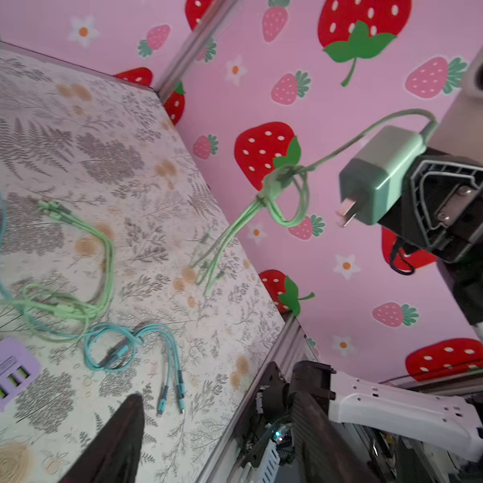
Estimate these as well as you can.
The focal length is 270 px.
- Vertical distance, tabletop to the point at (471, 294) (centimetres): 38.0
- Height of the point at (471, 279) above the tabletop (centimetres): 38.6
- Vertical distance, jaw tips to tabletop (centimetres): 29.4
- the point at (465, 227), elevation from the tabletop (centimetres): 39.6
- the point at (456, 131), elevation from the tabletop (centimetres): 42.4
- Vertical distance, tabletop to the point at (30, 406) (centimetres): 0.0
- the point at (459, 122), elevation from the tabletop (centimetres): 42.8
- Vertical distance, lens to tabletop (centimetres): 37.0
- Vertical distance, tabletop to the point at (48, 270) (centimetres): 0.0
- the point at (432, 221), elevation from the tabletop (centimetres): 37.9
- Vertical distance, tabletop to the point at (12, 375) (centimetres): 3.0
